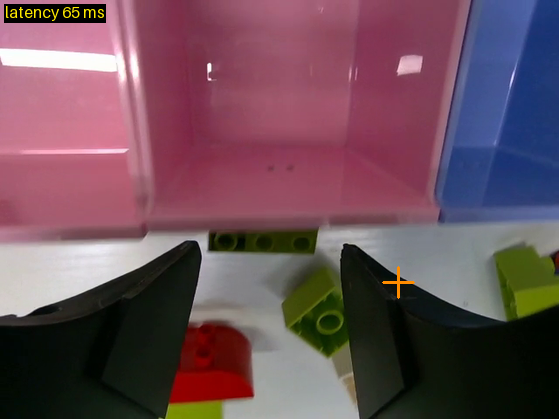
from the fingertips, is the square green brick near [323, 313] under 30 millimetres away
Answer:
no
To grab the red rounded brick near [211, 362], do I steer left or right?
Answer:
Left, judging by the image.
